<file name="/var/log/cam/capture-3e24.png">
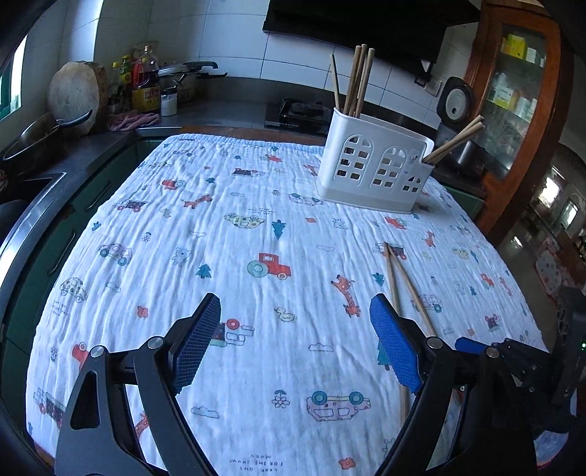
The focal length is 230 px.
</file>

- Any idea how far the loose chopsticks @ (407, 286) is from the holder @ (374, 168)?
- Approximately 0.181 m.
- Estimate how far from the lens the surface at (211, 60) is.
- Approximately 0.798 m.
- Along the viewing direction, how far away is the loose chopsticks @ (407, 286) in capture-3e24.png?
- Approximately 0.253 m.
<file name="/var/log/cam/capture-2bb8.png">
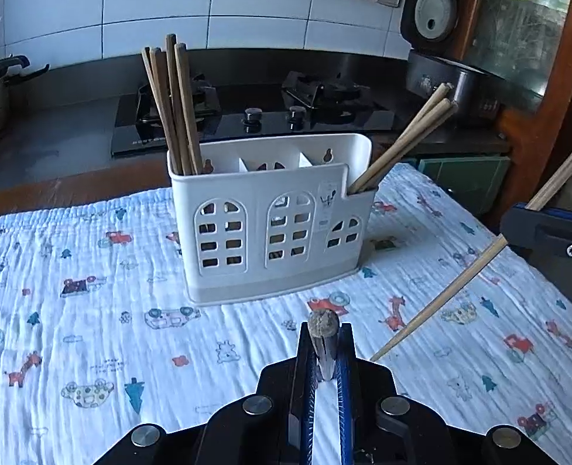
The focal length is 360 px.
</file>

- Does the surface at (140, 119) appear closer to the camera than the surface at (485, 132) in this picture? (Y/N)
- Y.
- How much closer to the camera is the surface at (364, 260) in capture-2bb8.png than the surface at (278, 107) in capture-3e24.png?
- 0.460 m.
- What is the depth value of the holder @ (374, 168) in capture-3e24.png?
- Approximately 0.322 m.
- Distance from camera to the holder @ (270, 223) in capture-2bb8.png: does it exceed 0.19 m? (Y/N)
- Y.
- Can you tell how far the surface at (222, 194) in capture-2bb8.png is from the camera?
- Approximately 0.281 m.
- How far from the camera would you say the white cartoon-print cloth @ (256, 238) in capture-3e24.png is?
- Approximately 0.267 m.
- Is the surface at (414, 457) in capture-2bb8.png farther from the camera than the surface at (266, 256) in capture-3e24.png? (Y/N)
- N.
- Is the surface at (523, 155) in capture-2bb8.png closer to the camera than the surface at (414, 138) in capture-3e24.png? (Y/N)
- N.
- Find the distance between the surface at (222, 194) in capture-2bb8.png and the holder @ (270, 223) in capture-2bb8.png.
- Approximately 0.052 m.
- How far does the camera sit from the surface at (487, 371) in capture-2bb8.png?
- Approximately 0.293 m.
